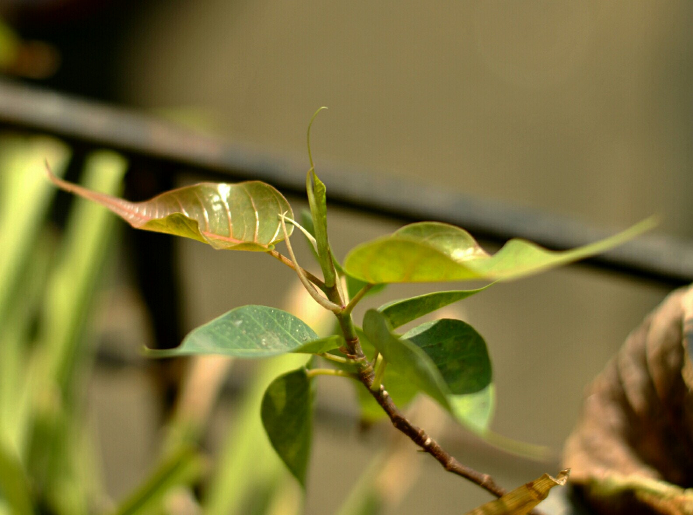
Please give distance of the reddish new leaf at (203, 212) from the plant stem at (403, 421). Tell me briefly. Just about 8.3 cm.
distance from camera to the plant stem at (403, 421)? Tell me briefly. Roughly 25.5 cm from the viewpoint.
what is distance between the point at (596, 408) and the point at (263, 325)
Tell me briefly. It's about 16.4 cm.
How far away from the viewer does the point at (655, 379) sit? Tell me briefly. It's 32.7 cm away.
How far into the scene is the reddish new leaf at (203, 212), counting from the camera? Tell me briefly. It's about 26.8 cm away.
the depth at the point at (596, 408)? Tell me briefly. Estimated at 35.4 cm.
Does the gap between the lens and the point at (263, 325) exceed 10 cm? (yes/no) Yes
